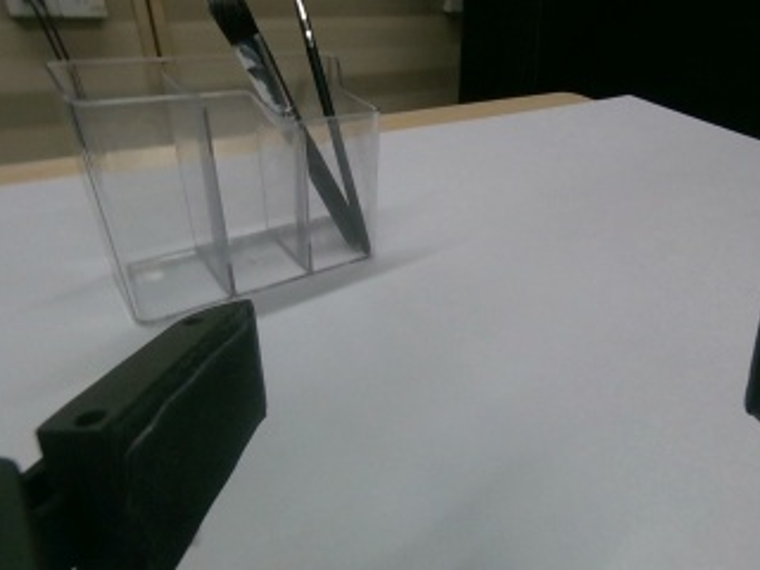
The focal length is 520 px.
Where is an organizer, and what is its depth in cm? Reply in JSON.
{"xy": [217, 224], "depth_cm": 22.8}
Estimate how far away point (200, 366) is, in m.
0.072
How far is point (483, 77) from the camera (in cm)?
144.4
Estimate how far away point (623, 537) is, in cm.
17.5
